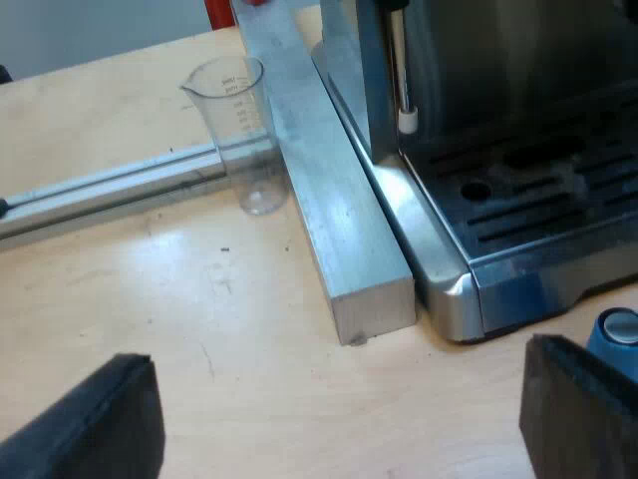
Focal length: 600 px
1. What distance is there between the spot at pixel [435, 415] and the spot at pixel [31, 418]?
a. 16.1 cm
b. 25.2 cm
b
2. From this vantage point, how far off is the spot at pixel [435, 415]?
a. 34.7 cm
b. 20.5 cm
a
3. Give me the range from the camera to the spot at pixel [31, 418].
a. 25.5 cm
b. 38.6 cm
b
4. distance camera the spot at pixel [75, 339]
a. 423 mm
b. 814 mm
a
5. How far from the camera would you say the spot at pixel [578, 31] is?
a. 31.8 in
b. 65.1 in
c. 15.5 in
c
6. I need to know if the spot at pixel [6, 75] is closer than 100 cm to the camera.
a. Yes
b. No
a
